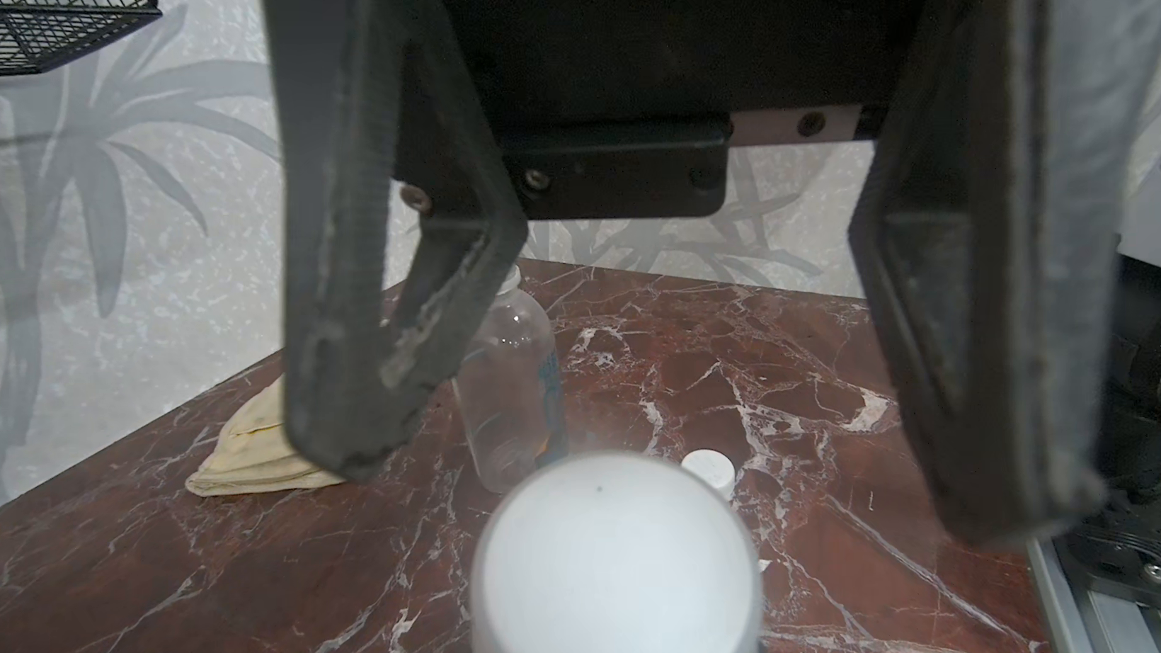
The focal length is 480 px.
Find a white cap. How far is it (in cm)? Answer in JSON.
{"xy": [614, 576], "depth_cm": 6.1}
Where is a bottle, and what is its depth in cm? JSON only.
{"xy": [505, 384], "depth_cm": 30.7}
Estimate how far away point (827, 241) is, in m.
0.63
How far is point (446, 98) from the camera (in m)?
0.08
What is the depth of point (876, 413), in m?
0.41
